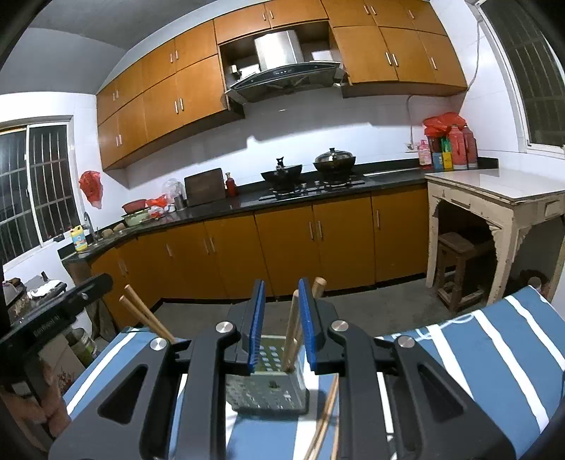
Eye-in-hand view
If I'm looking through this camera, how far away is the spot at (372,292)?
144 cm
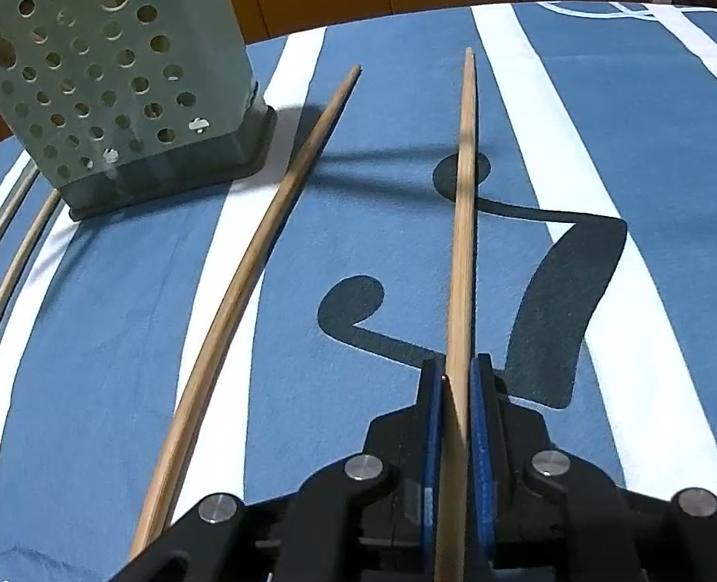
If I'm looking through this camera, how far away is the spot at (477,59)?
24 cm
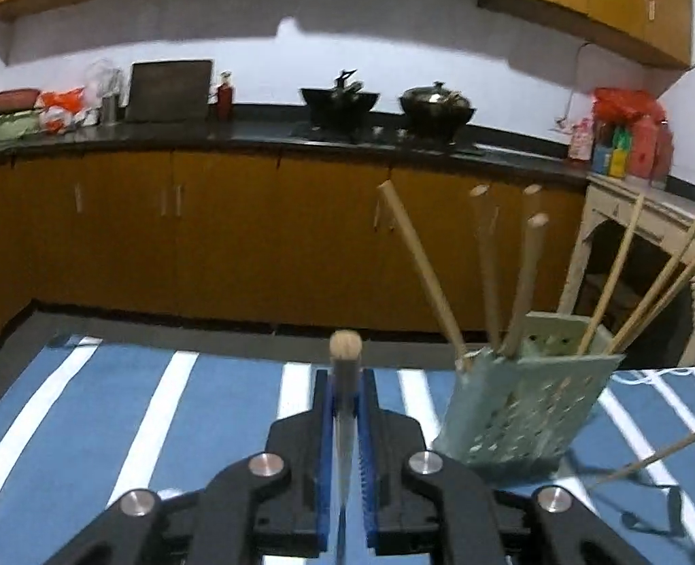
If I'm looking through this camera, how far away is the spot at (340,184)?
139 cm
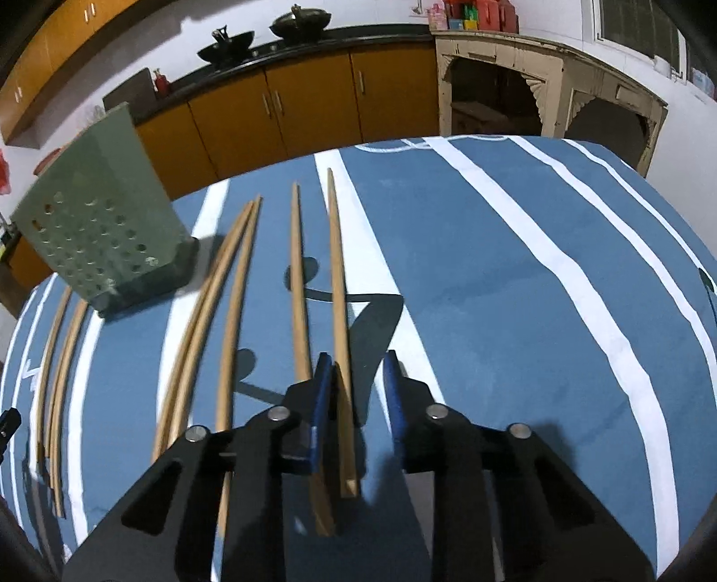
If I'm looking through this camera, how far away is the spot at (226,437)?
7 cm
